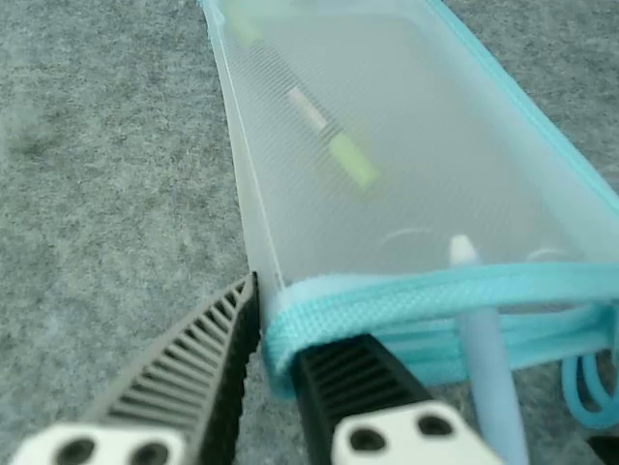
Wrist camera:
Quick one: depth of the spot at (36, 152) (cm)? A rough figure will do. 19 centimetres
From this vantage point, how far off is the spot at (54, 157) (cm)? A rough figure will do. 19 centimetres
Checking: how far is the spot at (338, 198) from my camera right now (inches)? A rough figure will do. 7 inches
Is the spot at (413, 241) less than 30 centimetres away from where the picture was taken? yes
